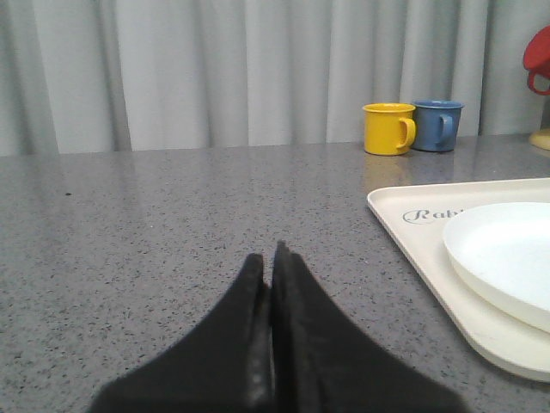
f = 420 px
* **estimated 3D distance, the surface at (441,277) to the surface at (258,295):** 24.2 centimeters.
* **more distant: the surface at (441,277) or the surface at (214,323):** The surface at (441,277).
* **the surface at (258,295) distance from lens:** 9.8 centimeters.
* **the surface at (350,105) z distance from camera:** 70.8 centimeters.
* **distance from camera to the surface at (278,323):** 10.0 centimeters.
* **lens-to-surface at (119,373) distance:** 22.7 centimeters.
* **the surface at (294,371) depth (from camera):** 7.6 centimeters.
